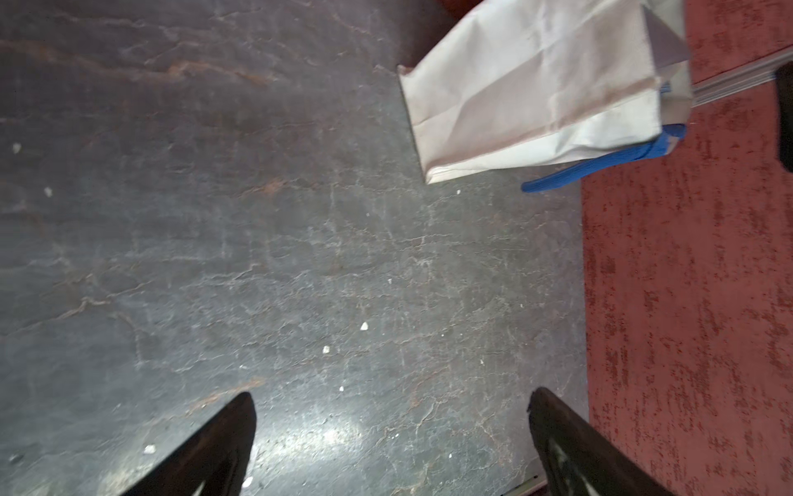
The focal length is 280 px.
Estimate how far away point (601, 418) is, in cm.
65.0
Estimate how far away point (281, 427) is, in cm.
25.5
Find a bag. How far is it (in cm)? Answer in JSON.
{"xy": [549, 81], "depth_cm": 26.5}
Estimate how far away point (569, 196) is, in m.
0.66
